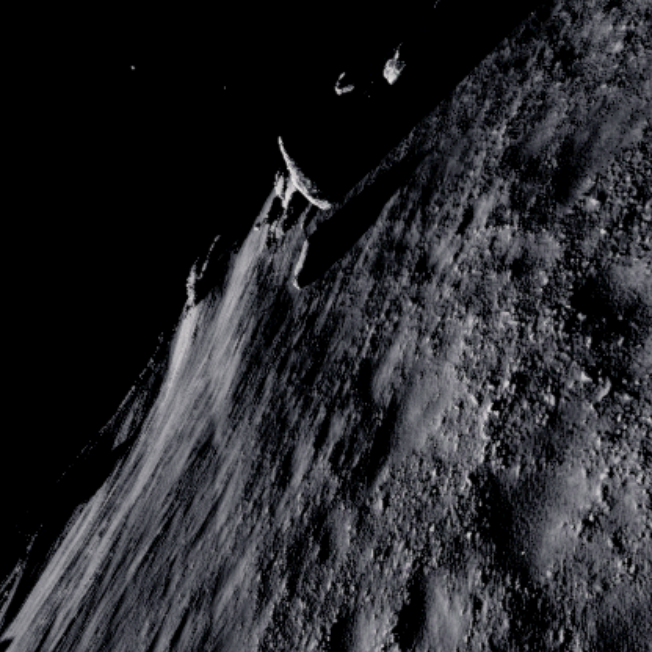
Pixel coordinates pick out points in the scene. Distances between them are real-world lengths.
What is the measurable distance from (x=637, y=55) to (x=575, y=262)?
3.47 metres

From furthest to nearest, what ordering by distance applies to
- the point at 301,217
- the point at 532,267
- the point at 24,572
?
the point at 24,572
the point at 301,217
the point at 532,267

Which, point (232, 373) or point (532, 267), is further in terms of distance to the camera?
point (232, 373)

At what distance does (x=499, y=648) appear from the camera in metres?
3.21

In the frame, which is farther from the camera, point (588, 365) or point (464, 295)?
point (464, 295)

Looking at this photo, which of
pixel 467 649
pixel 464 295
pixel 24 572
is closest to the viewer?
pixel 467 649

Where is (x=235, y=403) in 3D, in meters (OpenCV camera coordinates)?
(-2.39, 2.16, 13.88)

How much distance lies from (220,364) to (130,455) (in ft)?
61.7

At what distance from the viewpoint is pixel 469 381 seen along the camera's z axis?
5.39 meters

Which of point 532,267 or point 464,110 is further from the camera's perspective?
point 464,110

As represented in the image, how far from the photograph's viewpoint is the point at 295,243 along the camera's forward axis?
16.9 m

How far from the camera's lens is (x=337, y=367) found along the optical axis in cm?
936

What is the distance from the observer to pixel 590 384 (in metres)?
3.94

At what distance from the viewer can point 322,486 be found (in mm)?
7009

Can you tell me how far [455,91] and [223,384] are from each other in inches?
416

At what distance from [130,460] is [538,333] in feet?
102

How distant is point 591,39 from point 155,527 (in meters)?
14.4

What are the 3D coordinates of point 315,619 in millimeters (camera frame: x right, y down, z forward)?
(-106, 3208, 5237)

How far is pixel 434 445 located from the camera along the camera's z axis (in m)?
5.28

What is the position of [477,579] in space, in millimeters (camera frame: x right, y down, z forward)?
(1215, 2037, 3745)

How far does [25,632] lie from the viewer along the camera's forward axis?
76.2 feet

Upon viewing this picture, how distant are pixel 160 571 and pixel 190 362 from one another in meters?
14.7

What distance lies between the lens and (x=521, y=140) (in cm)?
780
